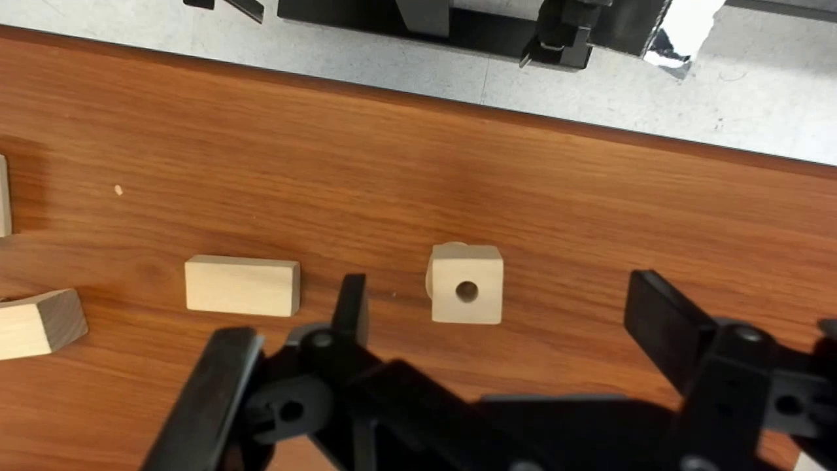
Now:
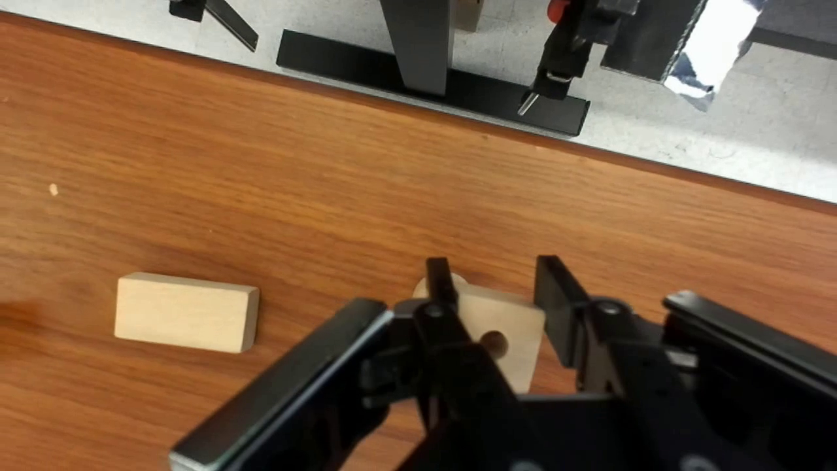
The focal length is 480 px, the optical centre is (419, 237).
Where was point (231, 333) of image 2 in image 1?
[281, 301]
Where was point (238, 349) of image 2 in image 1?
[288, 313]
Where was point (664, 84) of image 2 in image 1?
[644, 58]
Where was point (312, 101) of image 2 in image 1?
[330, 99]
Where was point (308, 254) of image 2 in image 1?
[338, 231]
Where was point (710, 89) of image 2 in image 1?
[687, 58]
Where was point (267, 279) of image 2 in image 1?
[305, 254]
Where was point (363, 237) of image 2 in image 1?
[383, 214]
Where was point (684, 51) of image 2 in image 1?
[661, 27]
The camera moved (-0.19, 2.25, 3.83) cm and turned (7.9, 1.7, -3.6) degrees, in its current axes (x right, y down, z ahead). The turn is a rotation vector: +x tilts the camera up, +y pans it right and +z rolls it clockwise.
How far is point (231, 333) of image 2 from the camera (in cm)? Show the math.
Match in image 1: (281, 301)
Lens distortion: small
Corrected for the turn = (281, 301) rotated by (-7.9, -1.7, 3.6) degrees = (255, 361)
Shift in y = 361 − 333 = 28 px
Pixels from centre = 361 − 237 = 124 px
Depth = (focal length × move down − pixels from centre × move ahead) / shift = (480 × 2.25 − 124 × 3.83) / 28 = (1080 − 474.92) / 28 = 605.08 / 28 = 21.6 cm
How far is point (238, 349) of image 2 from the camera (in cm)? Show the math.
Match in image 1: (288, 313)
Lens distortion: small
Corrected for the turn = (288, 313) rotated by (-7.9, -1.7, 3.6) degrees = (261, 374)
Shift in y = 374 − 349 = 25 px
Pixels from centre = 374 − 237 = 137 px
Depth = (focal length × move down − pixels from centre × move ahead) / shift = (480 × 2.25 − 137 × 3.83) / 25 = (1080 − 524.71) / 25 = 555.29 / 25 = 22.2 cm
